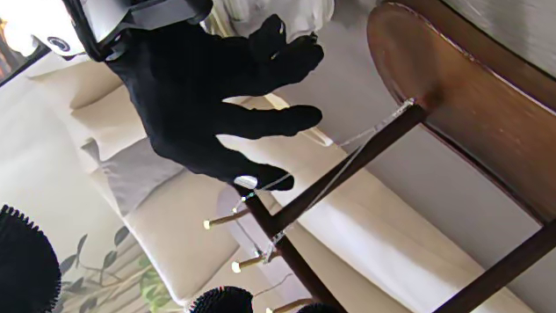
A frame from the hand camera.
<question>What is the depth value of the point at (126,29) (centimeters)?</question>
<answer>about 27.3 centimeters</answer>
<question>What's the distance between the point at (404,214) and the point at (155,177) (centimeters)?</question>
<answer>about 33.6 centimeters</answer>
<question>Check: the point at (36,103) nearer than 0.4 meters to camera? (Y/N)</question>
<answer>N</answer>
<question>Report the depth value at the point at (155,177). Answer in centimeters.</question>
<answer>about 66.9 centimeters</answer>
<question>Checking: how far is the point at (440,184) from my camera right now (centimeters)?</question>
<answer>about 49.3 centimeters</answer>
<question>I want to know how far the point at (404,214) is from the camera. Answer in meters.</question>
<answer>about 0.607 meters</answer>
